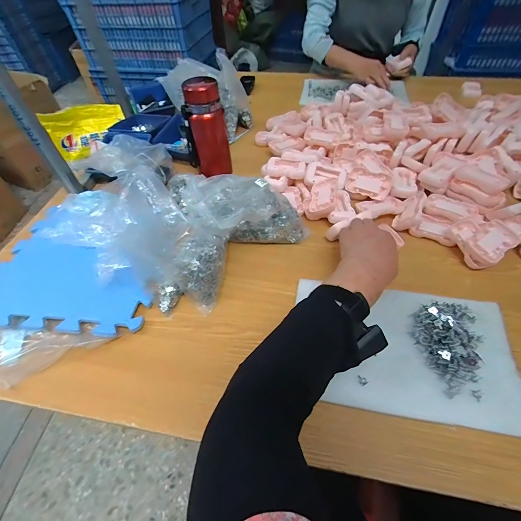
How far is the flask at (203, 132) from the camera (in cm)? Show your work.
Edge pixels: (196, 76), (214, 176)
Physical span ≈ 22.8 cm
Span in the image = √((214 − 196)² + (176 − 76)²) = 102 px
Focal length ≈ 290 px
Distance from the camera = focal length × physical span ÷ span in the image = 290 × 22.8 ÷ 102 = 64.8 cm
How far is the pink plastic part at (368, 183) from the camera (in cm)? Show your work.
Edge pixels: (344, 183), (392, 183)
Physical span ≈ 9.9 cm
Span in the image = 392 − 344 = 48 px
Distance from the camera = focal length × physical span ÷ span in the image = 290 × 9.9 ÷ 48 = 59.8 cm
